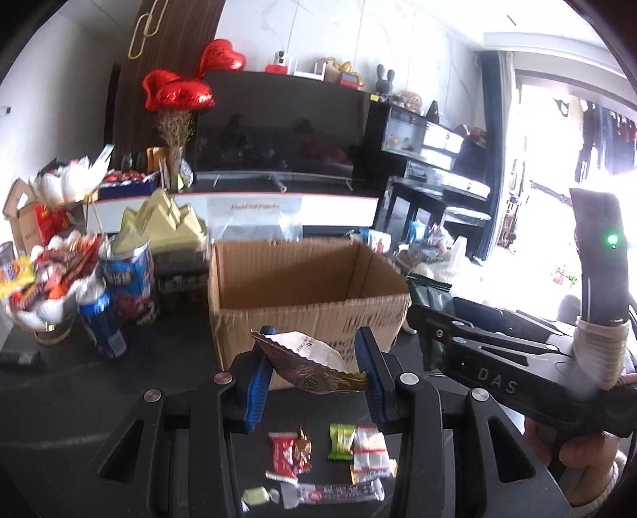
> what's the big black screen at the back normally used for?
watching shows and movies
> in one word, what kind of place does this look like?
home
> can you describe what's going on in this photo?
a black gripper with blue fingertips is holding a brown snack wrapper in front of an open cardboard box. more small wrapped snacks lie below it, with petal-shaped bowls, a can and a tin off to the left. behind them there's a big tv with red heart balloons next to it, and a bright area with hanging clothes on the right.
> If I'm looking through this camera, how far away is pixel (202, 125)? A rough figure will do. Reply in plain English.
About 4 ft from the camera.
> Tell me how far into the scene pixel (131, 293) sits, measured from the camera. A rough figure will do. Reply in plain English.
Around 1 ft.
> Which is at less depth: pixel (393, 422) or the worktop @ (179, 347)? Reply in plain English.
The nearer one is pixel (393, 422).
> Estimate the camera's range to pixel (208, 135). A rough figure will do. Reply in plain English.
4 ft.
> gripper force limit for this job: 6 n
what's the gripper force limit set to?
the gripper force limit is 6 n.
